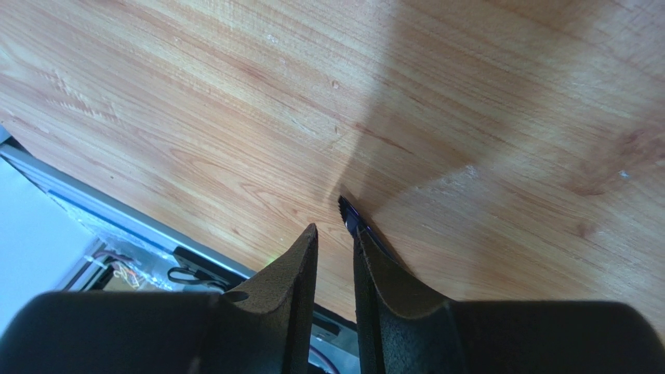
**Give me the range from the camera to the spot at pixel (289,190).**
Somewhere near 162mm.

**Give me the range from the camera to the spot at pixel (52,241).**
Somewhere near 505mm.

**Give me the range from the camera to the spot at pixel (188,260).**
Somewhere near 368mm.

**Give me the range from the camera to the spot at pixel (77,54).**
Somewhere near 141mm.

**Give me the range from the camera to the spot at pixel (238,261).**
Somewhere near 318mm.

